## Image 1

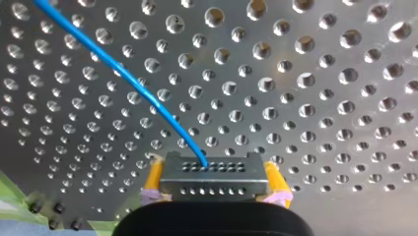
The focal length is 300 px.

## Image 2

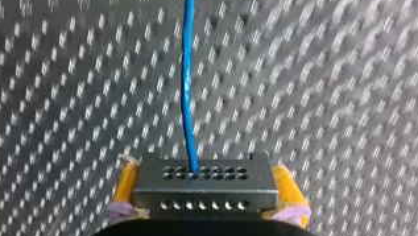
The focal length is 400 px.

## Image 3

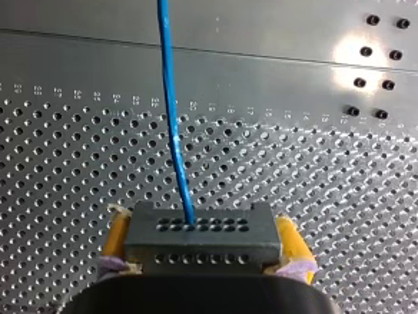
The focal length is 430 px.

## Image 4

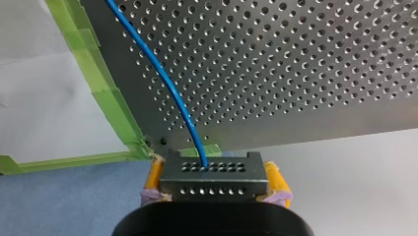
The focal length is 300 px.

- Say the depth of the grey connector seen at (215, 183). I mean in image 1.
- ~0.120 meters
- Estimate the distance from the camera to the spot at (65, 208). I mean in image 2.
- ~0.354 meters
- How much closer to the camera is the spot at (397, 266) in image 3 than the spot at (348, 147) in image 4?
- 0.270 meters
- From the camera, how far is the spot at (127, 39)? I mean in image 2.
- ~0.264 meters
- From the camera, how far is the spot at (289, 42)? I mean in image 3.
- ~0.433 meters
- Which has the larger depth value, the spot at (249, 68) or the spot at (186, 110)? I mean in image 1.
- the spot at (186, 110)
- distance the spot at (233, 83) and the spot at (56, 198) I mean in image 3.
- ~0.231 meters
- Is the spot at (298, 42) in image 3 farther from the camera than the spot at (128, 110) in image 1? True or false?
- true
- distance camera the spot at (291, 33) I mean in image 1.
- ~0.139 meters
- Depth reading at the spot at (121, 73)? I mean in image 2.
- ~0.278 meters
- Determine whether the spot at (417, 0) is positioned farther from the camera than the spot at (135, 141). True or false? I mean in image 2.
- false
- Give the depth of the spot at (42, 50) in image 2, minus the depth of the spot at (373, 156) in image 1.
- 0.089 meters
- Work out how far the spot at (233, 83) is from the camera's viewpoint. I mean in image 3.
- ~0.444 meters
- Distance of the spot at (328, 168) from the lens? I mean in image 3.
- ~0.474 meters
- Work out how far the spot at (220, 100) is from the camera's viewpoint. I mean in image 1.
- ~0.172 meters
